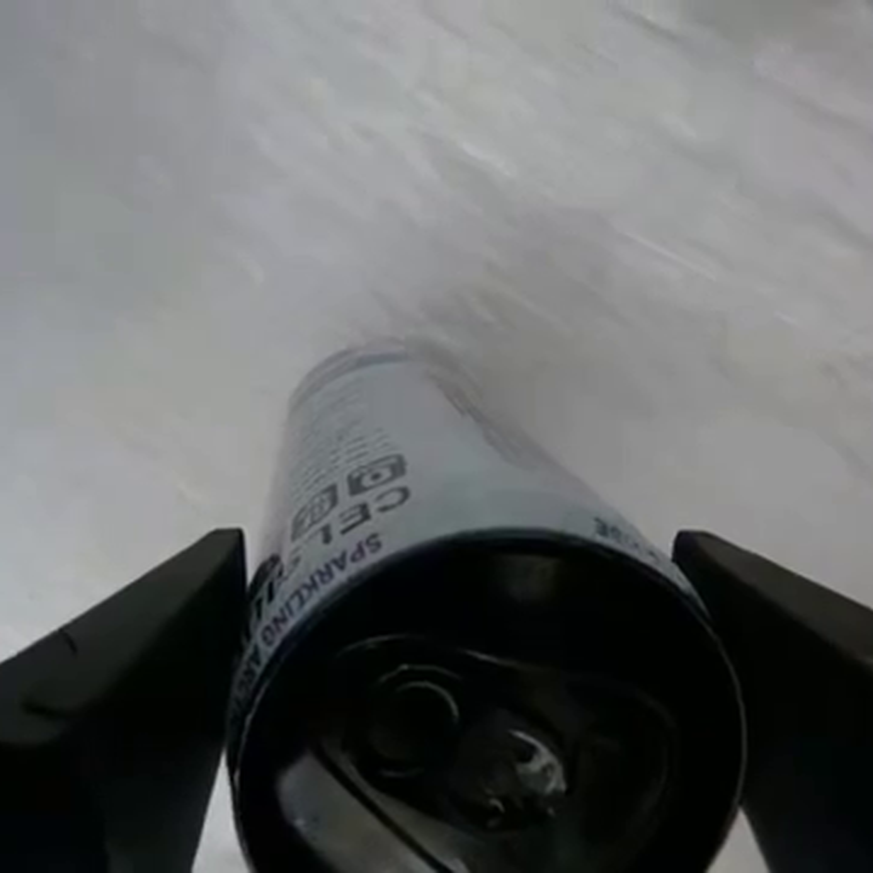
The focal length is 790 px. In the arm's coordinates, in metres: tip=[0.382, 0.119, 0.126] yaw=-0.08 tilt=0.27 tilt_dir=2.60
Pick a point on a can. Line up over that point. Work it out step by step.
Can: at (488, 723)
Spot straight below the gripper: (475, 569)
Error right in the picture ≈ 0.006 m
Error up in the picture ≈ -0.005 m
Picture right, in the arm's axes = (cos(yaw), sin(yaw)) = (cos(-0.08), sin(-0.08)) = (0.997, -0.080)
Picture up, in the arm's axes = (-sin(yaw), cos(yaw)) = (0.080, 0.997)
Move = error right × picture right + error up × picture up = 0.006 × (0.997, -0.080) + (-0.005) × (0.080, 0.997) = (0.006, -0.005) m
Goal = tip + move = (0.382, 0.119) + (0.006, -0.005) = (0.388, 0.114) m
Distance to move = √(0.006² + (-0.005)²) = 0.008 m
Lined up before the move (within 0.02 m)? 0.008 < 0.02, so yes
